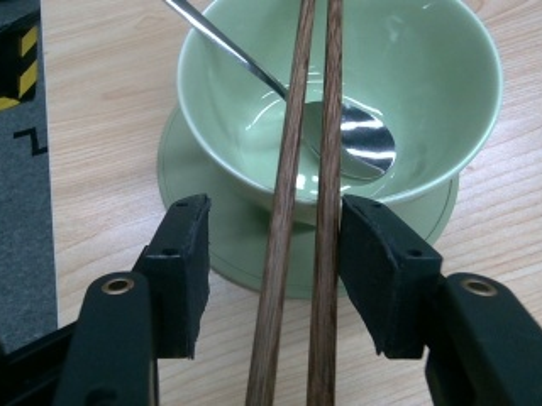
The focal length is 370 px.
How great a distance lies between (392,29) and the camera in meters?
0.176

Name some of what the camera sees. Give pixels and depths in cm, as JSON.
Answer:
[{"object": "green bowl", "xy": [422, 93], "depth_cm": 17.6}, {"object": "spoon", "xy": [353, 134], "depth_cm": 17.4}]

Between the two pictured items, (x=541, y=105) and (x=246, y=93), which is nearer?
(x=246, y=93)

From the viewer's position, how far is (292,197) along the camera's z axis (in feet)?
0.310

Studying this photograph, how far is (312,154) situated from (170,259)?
12.5 centimetres

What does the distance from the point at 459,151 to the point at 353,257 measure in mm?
69

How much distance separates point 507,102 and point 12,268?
38.17 inches

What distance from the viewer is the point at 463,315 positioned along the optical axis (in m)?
0.064

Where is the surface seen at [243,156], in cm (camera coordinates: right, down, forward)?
(-1.5, -2.4, 19.1)

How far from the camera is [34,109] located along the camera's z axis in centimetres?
100.6

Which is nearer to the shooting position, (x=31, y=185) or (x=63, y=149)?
(x=63, y=149)

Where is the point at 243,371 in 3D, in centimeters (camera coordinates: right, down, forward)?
(-1.3, 7.4, 16.1)

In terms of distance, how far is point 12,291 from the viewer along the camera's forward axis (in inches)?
30.94

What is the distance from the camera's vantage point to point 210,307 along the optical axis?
172mm

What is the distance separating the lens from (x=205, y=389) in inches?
6.19

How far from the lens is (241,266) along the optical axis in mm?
177

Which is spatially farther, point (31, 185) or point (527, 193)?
point (31, 185)

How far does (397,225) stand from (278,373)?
10.5cm
